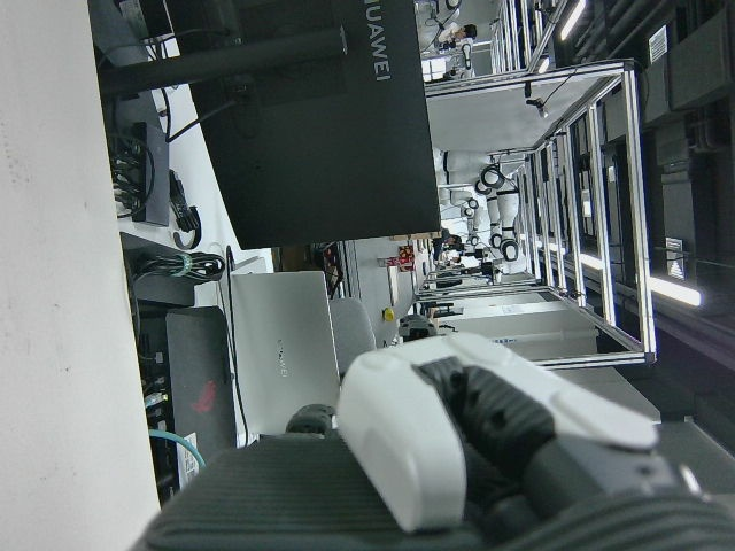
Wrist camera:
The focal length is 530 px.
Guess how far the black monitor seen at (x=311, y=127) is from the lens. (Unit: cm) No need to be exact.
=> 73 cm.
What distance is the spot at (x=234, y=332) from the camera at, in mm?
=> 937 mm.
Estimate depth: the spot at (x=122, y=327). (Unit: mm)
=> 586 mm.
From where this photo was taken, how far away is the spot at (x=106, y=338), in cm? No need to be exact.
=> 56 cm.
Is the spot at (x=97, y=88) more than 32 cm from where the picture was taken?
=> Yes.
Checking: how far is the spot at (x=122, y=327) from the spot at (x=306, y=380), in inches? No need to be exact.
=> 16 in.
